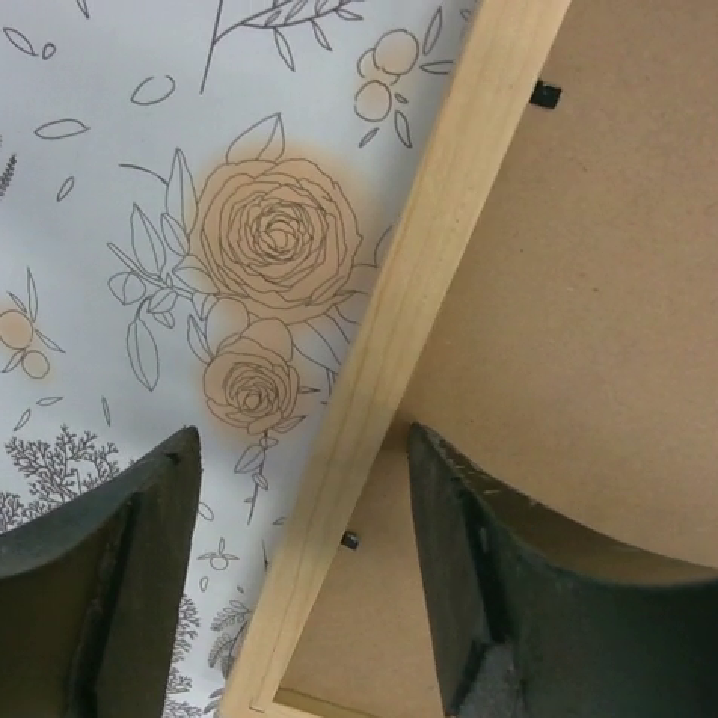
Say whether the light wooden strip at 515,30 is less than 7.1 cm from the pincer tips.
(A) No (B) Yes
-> A
